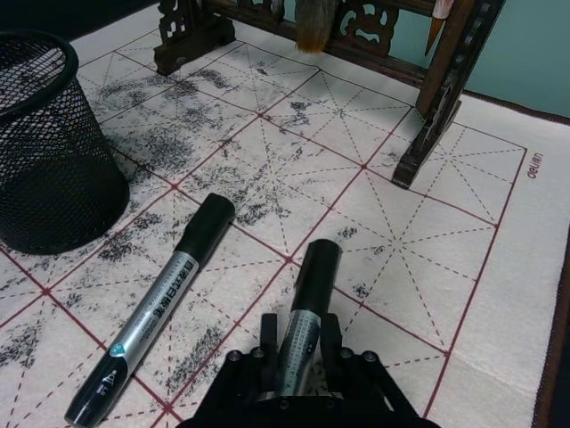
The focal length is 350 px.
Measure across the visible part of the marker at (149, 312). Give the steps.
Actual size ≈ 1.6 cm
Edge pixels: (138, 305), (164, 321)
Size in pixels = √((164 − 138)² + (321 − 305)²) = 31 px
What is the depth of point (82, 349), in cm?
18.0
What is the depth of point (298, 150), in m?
0.277
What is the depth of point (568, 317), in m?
0.190
